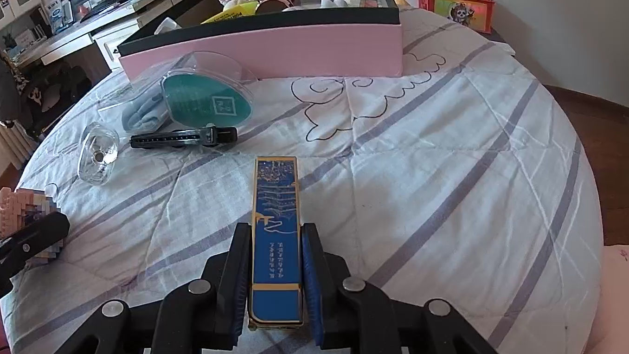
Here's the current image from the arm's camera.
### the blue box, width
0.017 m.

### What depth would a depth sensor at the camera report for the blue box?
0.085 m.

